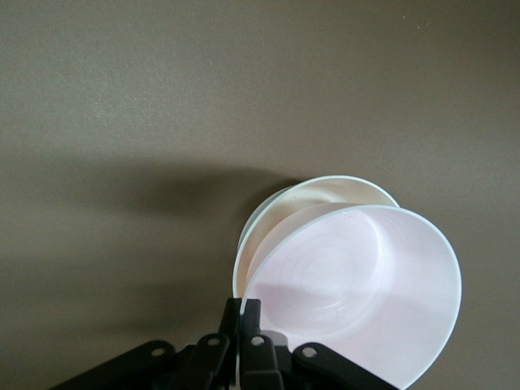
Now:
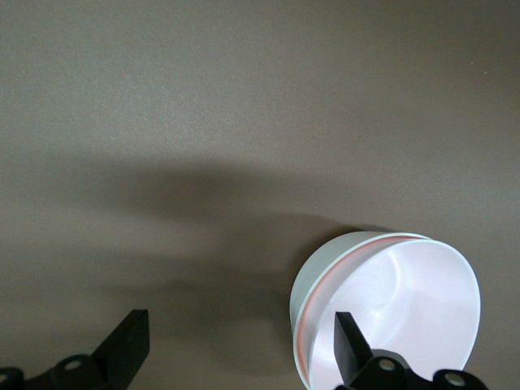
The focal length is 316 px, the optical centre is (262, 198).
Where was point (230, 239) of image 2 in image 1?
[162, 200]
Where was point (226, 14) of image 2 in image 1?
out of view
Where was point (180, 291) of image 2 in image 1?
[114, 255]
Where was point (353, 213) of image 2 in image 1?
[291, 170]
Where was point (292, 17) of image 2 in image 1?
out of view
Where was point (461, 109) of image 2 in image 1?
[395, 62]
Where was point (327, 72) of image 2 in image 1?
[252, 24]
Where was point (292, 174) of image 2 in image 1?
[223, 131]
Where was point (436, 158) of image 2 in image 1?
[373, 112]
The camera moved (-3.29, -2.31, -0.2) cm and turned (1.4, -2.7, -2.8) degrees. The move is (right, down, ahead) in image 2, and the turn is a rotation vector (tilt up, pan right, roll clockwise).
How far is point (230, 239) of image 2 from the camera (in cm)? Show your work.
Match in image 1: (162, 200)
Lens distortion: small
Without the rotation = (162, 200) rotated by (-1.4, 2.7, 2.8) degrees = (178, 203)
Disparity in x = 178 - 230 = -52 px
Pixels from centre = 178 - 262 = -84 px
Depth = (focal length * move right - pixels from centre * move ahead) / disparity = (316 * (-3.29) - (-84) * (-0.2)) / (-52) = (-1039.64 - 16.8) / (-52) = -1056.44 / (-52) = 20.3 cm
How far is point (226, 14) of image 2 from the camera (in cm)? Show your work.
Match in image 1: out of view, so can't triangulate
Depth by eye ~ 17.9 cm
